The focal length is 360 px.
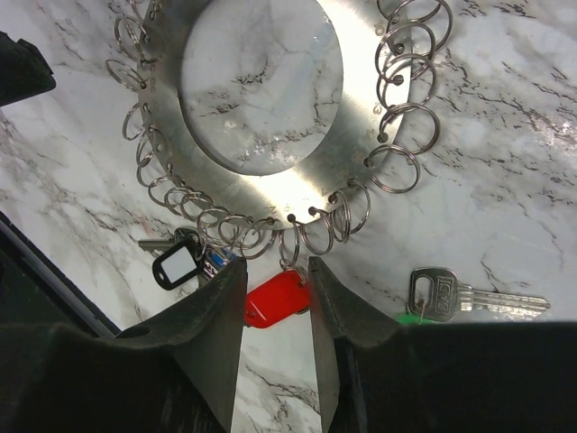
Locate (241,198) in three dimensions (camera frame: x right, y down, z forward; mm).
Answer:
(-25, -10, 180)

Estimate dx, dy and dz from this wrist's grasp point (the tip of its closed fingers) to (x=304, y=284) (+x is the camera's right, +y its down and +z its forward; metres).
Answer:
(0.013, 0.013, 0.029)

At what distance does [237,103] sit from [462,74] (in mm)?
100

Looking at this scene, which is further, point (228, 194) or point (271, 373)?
point (271, 373)

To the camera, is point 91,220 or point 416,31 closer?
point 416,31

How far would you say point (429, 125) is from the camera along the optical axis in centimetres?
14.1

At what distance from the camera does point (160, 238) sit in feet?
0.715

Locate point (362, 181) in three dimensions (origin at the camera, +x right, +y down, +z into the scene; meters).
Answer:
(0.031, -0.016, 0.153)

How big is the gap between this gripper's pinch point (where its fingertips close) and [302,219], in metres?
0.029

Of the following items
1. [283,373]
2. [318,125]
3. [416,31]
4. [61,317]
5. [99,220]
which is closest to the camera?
[416,31]

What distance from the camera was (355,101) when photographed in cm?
14.7

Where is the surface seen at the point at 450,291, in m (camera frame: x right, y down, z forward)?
(0.069, 0.032, 0.153)

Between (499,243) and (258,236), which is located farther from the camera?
(258,236)

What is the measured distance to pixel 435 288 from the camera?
155 mm

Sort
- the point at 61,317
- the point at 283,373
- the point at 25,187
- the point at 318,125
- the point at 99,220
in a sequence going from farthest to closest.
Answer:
the point at 61,317
the point at 25,187
the point at 99,220
the point at 283,373
the point at 318,125

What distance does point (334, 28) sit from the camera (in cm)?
14.6

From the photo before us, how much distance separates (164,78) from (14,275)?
9.51 inches

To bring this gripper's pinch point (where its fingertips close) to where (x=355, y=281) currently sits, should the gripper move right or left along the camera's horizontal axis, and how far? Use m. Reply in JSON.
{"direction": "right", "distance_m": 0.037}

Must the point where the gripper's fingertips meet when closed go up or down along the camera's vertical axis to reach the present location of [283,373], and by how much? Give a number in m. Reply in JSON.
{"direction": "down", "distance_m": 0.070}

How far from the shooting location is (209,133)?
0.605 feet

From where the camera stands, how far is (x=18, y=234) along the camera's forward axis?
0.926 ft

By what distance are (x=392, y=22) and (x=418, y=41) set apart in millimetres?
13

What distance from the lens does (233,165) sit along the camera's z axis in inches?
7.23

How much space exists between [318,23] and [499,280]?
0.131 meters

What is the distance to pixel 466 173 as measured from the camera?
14.0cm

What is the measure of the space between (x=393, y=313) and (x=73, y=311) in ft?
0.826

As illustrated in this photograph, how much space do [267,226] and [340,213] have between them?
38mm
